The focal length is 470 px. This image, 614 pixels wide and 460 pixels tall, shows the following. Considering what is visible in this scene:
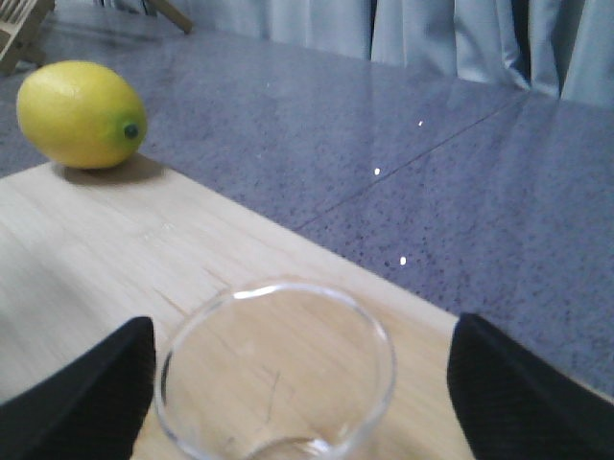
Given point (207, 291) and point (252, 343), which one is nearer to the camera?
point (252, 343)

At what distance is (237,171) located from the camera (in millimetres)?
343

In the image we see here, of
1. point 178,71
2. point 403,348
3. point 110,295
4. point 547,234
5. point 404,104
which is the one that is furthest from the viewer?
point 178,71

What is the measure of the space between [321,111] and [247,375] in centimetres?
32.0

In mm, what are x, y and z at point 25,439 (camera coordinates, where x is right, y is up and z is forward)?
(-39, -30, 65)

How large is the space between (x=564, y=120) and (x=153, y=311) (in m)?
0.370

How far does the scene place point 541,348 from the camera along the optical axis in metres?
0.195

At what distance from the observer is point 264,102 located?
47.1 centimetres

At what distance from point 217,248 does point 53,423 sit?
6.36 inches

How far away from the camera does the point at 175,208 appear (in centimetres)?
26.5

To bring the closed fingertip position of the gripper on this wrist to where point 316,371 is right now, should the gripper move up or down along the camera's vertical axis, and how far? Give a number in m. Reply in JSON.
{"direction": "down", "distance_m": 0.021}

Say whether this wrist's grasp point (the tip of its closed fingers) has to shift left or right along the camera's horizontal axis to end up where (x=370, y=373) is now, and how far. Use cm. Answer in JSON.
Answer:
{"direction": "right", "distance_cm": 2.0}

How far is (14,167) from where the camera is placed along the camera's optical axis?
14.10 inches

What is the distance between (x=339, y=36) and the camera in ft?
1.984

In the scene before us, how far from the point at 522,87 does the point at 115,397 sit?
0.477 m

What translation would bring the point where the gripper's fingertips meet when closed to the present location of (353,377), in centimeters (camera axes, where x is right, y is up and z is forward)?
(1.4, -2.2, 4.5)

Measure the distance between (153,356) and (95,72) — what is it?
22.4 cm

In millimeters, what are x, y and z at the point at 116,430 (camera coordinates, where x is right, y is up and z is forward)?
(-39, -42, 94)

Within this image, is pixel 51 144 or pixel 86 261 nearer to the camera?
pixel 86 261

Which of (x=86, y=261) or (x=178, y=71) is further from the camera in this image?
(x=178, y=71)

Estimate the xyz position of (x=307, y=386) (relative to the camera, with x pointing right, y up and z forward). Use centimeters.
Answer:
(-0.1, -5.7, 16.0)

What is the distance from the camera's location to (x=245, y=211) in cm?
25.9

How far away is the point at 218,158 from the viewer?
0.361 meters

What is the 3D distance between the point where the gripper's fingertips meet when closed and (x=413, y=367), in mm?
64

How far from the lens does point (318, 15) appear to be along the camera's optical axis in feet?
2.012

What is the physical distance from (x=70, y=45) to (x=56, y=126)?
1.761ft

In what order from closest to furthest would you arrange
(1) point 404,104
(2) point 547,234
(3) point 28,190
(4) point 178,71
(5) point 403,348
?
(5) point 403,348 < (2) point 547,234 < (3) point 28,190 < (1) point 404,104 < (4) point 178,71
